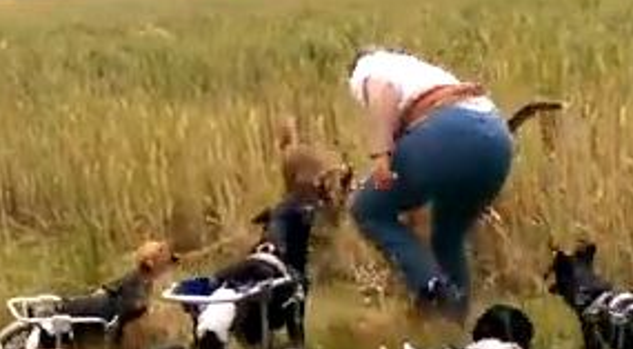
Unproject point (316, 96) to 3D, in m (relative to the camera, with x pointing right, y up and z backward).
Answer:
(0.00, 0.45, -8.40)

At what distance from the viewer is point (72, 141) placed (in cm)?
815

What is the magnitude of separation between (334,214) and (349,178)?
0.18 metres

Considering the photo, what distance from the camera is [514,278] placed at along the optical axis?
228 inches

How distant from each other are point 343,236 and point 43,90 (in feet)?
20.3

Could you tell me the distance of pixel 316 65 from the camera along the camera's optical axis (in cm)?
1085

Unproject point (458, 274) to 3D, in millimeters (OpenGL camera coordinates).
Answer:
(508, -357, -5142)

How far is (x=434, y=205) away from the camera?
4830 mm

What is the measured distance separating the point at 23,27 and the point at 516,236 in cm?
2326

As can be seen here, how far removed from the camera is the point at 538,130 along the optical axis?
6.49m

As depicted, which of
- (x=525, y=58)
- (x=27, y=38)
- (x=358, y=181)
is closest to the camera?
(x=358, y=181)

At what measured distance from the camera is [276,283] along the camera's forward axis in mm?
4744

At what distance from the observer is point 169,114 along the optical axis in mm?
8462

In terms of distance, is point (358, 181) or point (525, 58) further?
point (525, 58)

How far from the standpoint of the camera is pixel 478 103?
4668mm

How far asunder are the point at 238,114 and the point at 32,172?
1224 millimetres

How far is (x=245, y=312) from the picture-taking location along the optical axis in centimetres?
478

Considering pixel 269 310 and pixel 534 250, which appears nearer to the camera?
pixel 269 310

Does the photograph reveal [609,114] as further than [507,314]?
Yes

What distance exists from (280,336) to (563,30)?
6109mm

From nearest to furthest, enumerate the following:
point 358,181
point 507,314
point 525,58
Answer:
1. point 507,314
2. point 358,181
3. point 525,58

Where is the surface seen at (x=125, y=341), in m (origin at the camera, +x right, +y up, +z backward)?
(-0.67, -0.59, -5.09)

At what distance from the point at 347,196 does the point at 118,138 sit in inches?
117
